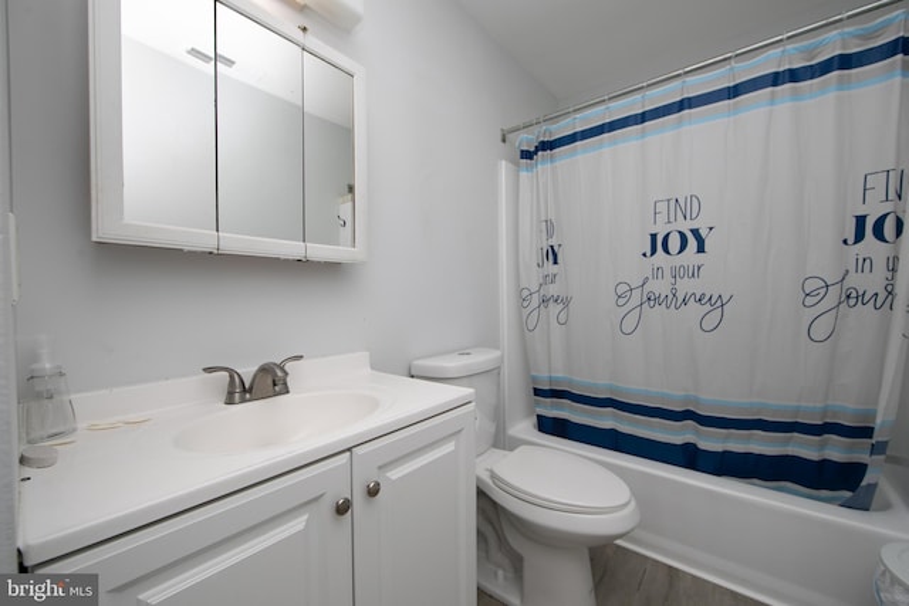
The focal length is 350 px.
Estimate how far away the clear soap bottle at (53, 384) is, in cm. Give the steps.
Opposite edges: (46, 336), (45, 442)
Physical span: about 18.9 cm
Span in pixels = sqrt((46 - 45)^2 + (442 - 336)^2) = 106 px
Depth = focal length * physical span / span in pixels = 350 * 18.9 / 106 = 62.4 cm
